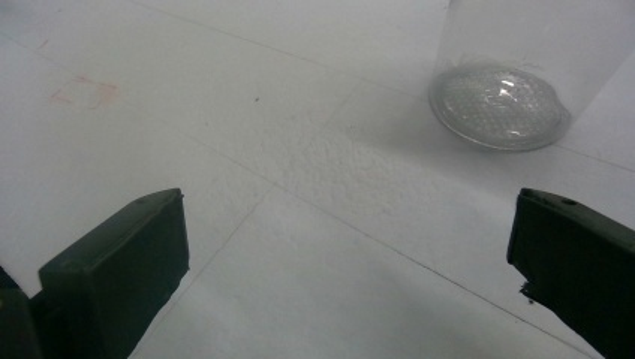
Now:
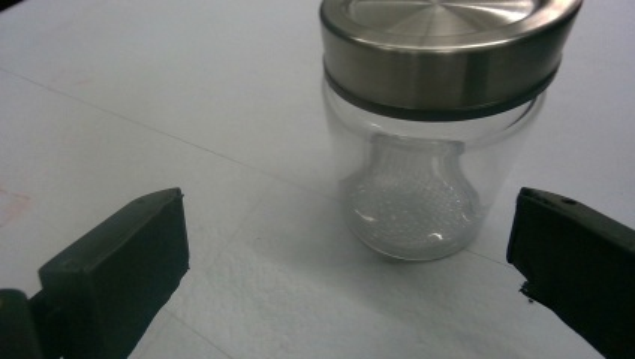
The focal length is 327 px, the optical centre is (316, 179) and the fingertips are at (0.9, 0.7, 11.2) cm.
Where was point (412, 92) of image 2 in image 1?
out of view
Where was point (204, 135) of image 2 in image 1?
[284, 41]
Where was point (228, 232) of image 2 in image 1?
[320, 121]
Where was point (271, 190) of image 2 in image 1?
[359, 89]
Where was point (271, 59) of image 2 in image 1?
out of view
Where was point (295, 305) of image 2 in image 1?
[393, 180]
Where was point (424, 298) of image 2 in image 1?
[516, 180]
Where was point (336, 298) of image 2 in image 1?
[432, 176]
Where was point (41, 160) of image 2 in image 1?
[121, 57]
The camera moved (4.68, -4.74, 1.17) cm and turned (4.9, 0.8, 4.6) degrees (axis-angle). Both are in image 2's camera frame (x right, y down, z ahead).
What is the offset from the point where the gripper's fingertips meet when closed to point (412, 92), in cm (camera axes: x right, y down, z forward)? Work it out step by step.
In image 1: out of view, so can't triangulate
Depth: about 14.7 cm
Right of the camera = (x - centre x) * depth / focal length = (412 - 316) * 14.7 / 327 = 4.3 cm
Down from the camera = (y - centre y) * depth / focal length = (92 - 179) * 14.7 / 327 = -3.9 cm
Offset = (right, down, depth) - fingertips = (4.3, -3.9, 14.7) - (0.9, 0.7, 11.2) = (3.4, -4.6, 3.5) cm
Is that point where the fingertips would close? no
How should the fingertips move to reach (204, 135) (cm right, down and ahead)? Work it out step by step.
In image 1: (284, 41)
Lens distortion: small
With the camera's turn undone = (284, 41) rotated by (-4.9, -0.8, -4.6) degrees = (271, 76)
Disparity in x = 271 - 204 = 67 px
Pixels from centre = 271 - 316 = -45 px
Depth = (focal length * move right - pixels from centre * move ahead) / disparity = (327 * 4.68 - (-45) * 1.17) / 67 = (1530.36 - (-52.65)) / 67 = 1583.01 / 67 = 23.6 cm
Right of the camera = (x - centre x) * depth / focal length = (204 - 316) * 23.6 / 327 = -8.1 cm
Down from the camera = (y - centre y) * depth / focal length = (135 - 179) * 23.6 / 327 = -3.2 cm
Offset = (right, down, depth) - fingertips = (-8.1, -3.2, 23.6) - (0.9, 0.7, 11.2) = (-9.0, -3.9, 12.4) cm
Is that point where the fingertips would close? no
